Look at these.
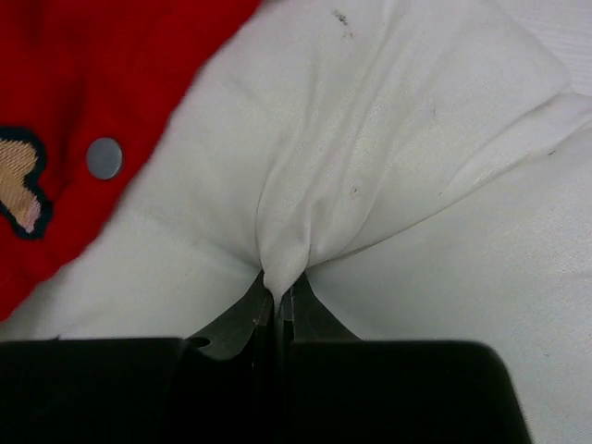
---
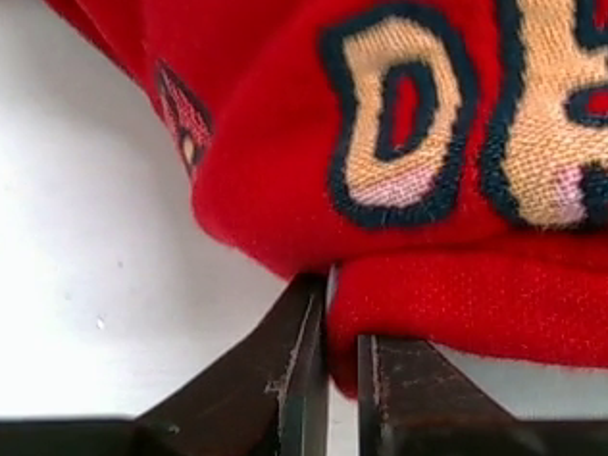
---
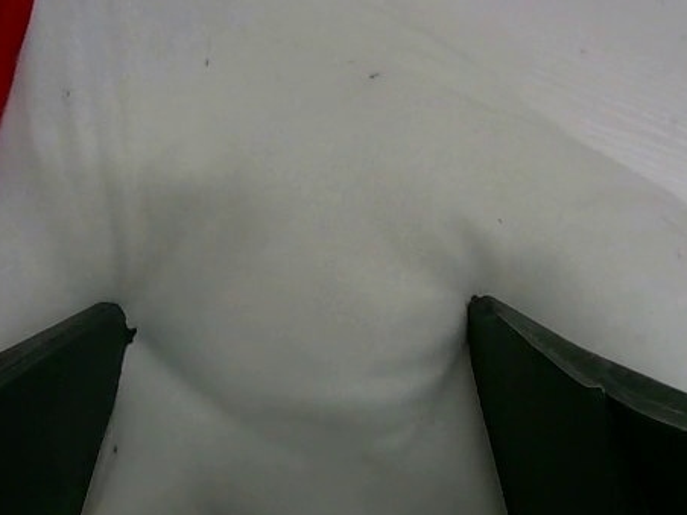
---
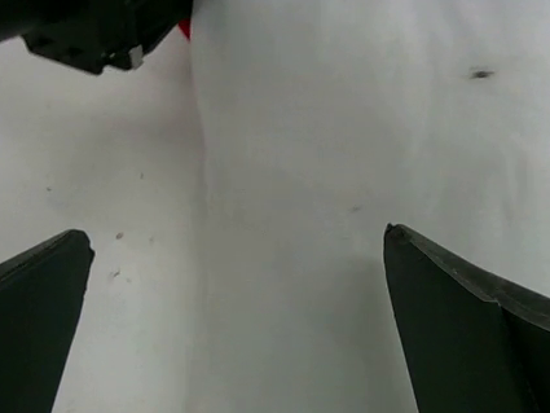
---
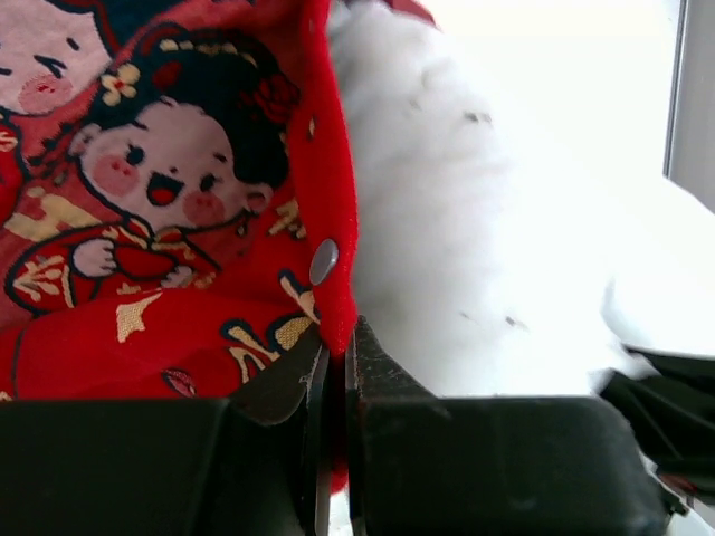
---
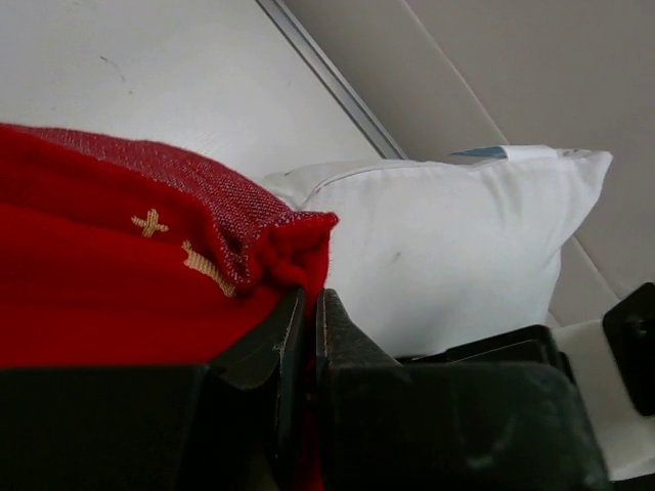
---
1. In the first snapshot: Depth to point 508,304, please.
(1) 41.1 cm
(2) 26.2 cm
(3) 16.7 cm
3
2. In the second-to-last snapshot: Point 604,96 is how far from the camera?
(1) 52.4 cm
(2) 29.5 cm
1
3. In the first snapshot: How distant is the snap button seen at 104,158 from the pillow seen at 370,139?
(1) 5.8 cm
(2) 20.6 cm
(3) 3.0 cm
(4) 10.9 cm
4
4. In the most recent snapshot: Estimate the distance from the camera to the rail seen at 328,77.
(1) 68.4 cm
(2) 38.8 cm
1
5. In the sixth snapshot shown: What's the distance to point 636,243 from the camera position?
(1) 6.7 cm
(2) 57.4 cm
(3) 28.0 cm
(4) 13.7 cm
2
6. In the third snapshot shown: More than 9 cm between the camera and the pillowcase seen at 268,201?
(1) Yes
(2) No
1
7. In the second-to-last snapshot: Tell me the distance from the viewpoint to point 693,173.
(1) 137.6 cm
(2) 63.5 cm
2
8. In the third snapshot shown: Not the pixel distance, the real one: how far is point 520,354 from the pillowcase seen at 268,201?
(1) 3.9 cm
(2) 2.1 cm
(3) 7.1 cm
3
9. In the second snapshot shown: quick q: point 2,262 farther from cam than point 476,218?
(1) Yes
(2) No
1
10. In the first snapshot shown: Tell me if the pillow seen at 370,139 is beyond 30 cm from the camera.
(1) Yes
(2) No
2
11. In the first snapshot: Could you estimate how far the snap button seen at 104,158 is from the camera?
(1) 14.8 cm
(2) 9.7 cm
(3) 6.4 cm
1
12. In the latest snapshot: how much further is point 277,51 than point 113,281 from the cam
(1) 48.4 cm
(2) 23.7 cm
1
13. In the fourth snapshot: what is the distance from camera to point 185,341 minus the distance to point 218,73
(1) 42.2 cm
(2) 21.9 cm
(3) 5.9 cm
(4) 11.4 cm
4
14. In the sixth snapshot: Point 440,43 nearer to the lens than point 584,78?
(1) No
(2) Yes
1
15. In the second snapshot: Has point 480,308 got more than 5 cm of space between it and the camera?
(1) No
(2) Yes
2
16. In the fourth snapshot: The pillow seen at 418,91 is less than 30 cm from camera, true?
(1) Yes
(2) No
1
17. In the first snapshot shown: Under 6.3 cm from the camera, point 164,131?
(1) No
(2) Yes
1
